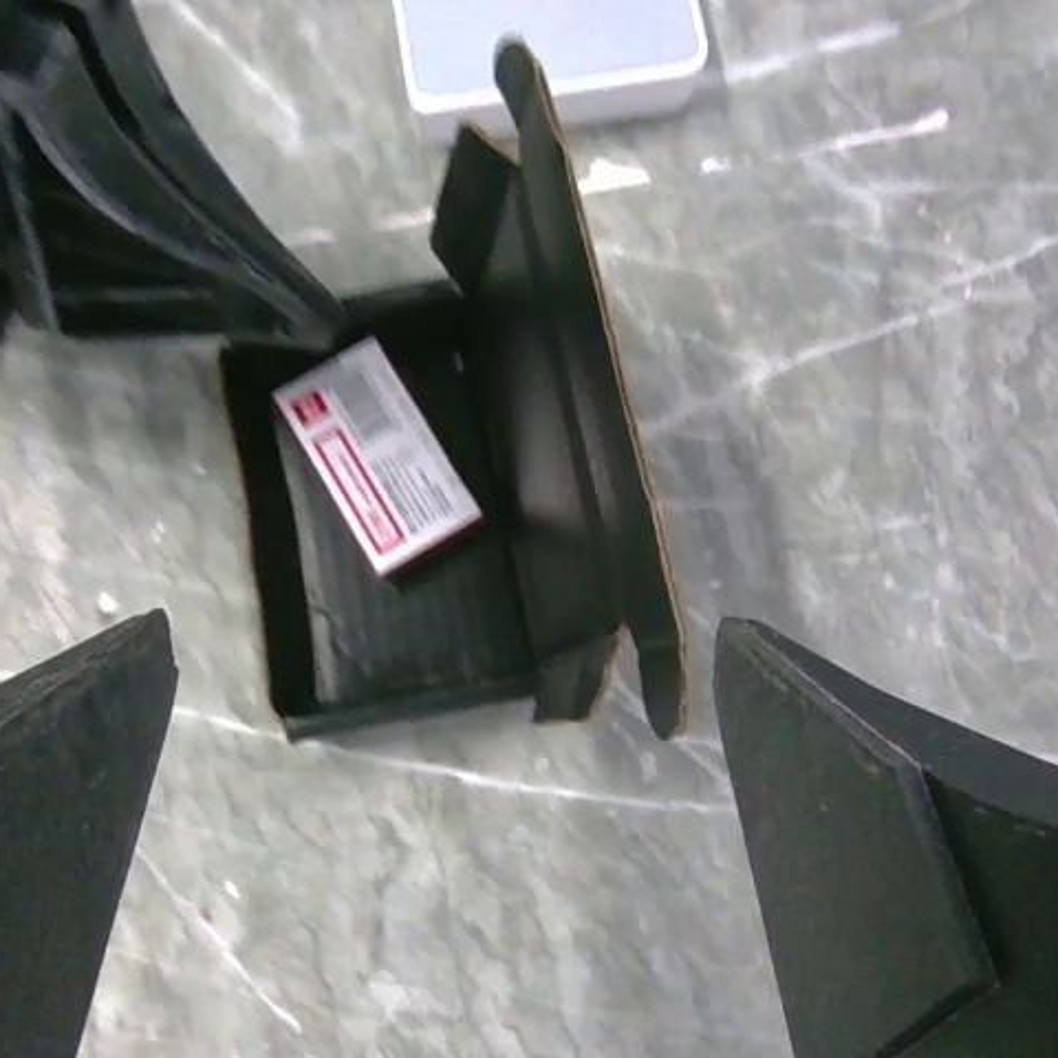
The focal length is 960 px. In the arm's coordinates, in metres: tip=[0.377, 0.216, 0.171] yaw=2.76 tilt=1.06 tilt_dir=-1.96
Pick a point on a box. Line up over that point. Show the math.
Box: at (486, 629)
Where the gripper would land: (459, 675)
Offset right in the picture ≈ 0.008 m
Offset up in the picture ≈ 0.014 m
Picture right, in the arm's axes = (cos(yaw), sin(yaw)) = (cos(2.76), sin(2.76)) = (-0.928, 0.372)
Picture up, in the arm's axes = (-sin(yaw), cos(yaw)) = (-0.372, -0.928)
Move = offset right × picture right + offset up × picture up = 0.008 × (-0.928, 0.372) + 0.014 × (-0.372, -0.928) = (-0.013, -0.010) m
Goal = tip + move = (0.377, 0.216) + (-0.013, -0.010) = (0.364, 0.206) m
Length of the move = √((-0.013)² + (-0.010)²) = 0.016 m
Already lined up (within 0.02 m)? 0.016 < 0.02, so yes
